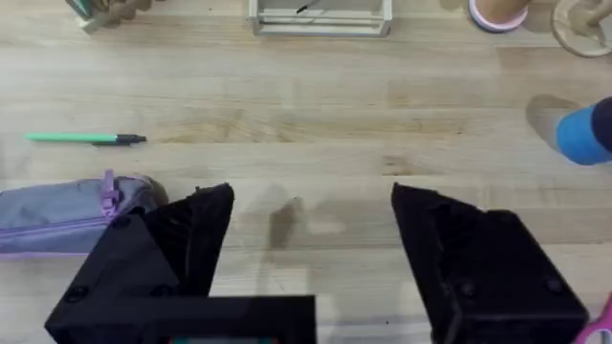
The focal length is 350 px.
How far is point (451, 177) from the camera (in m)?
0.454
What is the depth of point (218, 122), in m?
0.455
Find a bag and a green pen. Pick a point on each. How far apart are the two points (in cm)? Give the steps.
Bag: at (55, 216), depth ≈ 34.6 cm
Green pen: at (97, 139), depth ≈ 43.7 cm
Gap across the image ≈ 8.5 cm
Depth gap = 43.7 - 34.6 = 9.1 cm
Straight-line distance = sqrt(gap across the image^2 + depth gap^2) = sqrt(8.5^2 + 9.1^2) = 12.5 cm
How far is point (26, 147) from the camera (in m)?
0.438
